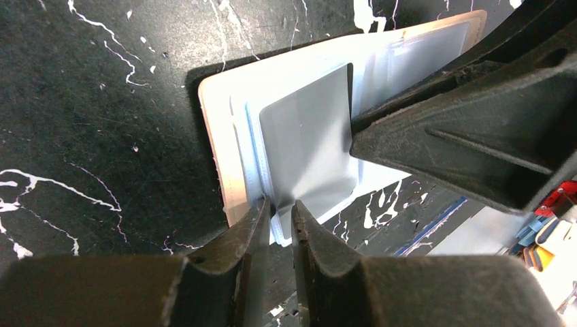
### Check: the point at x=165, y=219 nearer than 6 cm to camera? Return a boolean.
false

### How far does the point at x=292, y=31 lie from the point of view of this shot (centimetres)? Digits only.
11.8

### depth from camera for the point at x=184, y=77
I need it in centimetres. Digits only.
10.3

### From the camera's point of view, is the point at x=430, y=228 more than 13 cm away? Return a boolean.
true

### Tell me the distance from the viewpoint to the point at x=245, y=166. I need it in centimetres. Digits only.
12.7

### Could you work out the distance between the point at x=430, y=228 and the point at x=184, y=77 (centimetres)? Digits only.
30.7

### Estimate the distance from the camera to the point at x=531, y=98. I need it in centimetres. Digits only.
10.9

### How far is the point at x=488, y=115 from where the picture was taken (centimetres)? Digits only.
11.7

